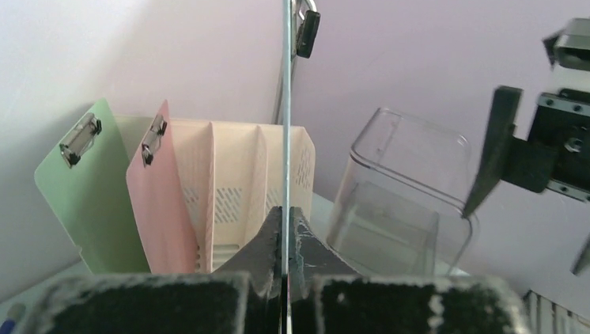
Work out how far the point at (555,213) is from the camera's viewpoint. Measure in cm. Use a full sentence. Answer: The point at (555,213) sits 68.6 cm from the camera.
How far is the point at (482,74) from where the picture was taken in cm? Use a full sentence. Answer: The z-distance from the camera to the point at (482,74) is 67.6 cm.
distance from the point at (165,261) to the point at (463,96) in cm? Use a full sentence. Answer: A straight line from the point at (165,261) to the point at (463,96) would be 64.4 cm long.
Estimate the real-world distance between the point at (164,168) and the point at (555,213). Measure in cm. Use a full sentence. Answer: From the point at (164,168) to the point at (555,213) it is 75.1 cm.
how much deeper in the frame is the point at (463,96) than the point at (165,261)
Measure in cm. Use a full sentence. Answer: Depth-wise, the point at (463,96) exceeds the point at (165,261) by 24.9 cm.
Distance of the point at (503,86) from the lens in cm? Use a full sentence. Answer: The picture puts the point at (503,86) at a depth of 30.6 cm.
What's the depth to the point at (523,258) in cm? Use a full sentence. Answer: From where the picture was taken, the point at (523,258) is about 74.7 cm away.
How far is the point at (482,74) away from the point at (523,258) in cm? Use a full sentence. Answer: As the crow flies, the point at (482,74) to the point at (523,258) is 41.6 cm.
